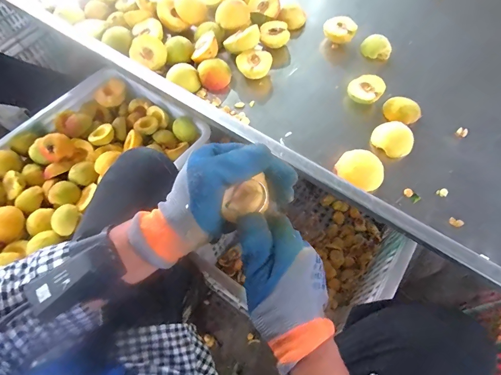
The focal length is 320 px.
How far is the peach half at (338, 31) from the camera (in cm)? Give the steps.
Endpoints: (323, 30), (357, 30)
Real size ≈ 6.5 cm
Size in pixels = 357 - 323 = 34 px
Depth = focal length * real size / size in pixels = 320 * 6.5 / 34 = 61.2 cm
